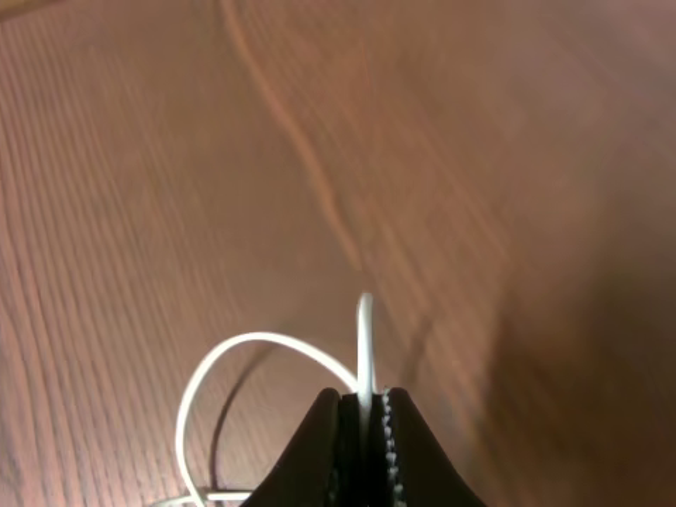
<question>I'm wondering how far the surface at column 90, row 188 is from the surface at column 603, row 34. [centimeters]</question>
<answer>35.1 centimeters</answer>
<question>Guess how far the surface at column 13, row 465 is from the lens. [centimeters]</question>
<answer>22.9 centimeters</answer>
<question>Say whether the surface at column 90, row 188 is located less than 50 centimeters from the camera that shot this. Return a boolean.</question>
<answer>True</answer>
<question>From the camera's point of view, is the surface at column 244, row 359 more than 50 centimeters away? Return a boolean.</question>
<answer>False</answer>
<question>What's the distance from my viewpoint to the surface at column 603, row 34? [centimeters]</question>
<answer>30.2 centimeters</answer>
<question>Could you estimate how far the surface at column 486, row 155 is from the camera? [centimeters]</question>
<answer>27.2 centimeters</answer>
